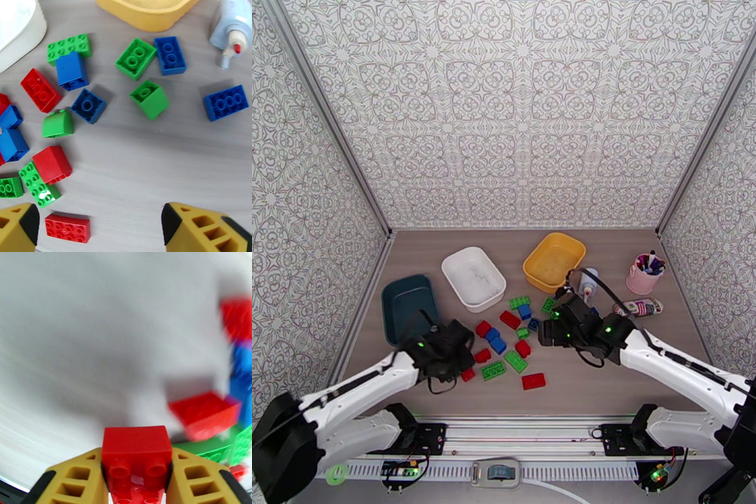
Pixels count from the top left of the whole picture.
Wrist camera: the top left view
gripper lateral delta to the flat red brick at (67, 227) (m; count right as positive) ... -0.05
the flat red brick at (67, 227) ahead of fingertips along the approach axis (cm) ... 6
